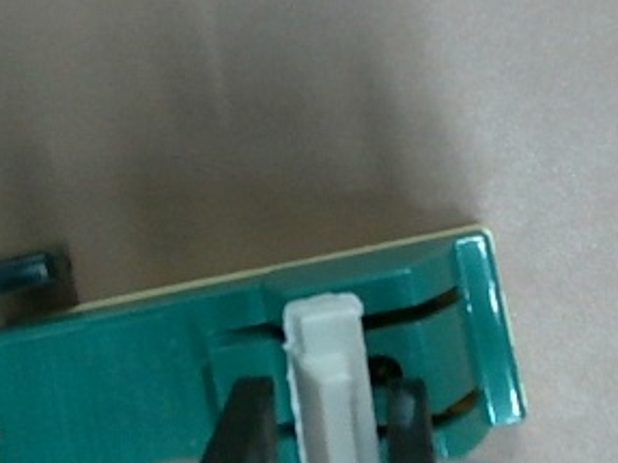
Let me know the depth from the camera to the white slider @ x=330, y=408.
Approximately 0.16 m.
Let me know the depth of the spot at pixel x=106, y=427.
Approximately 0.19 m.
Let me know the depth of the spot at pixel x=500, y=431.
Approximately 0.22 m.
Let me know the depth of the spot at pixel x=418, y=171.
Approximately 0.21 m.
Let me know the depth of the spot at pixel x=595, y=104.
Approximately 0.21 m.
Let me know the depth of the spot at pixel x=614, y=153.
Approximately 0.21 m.
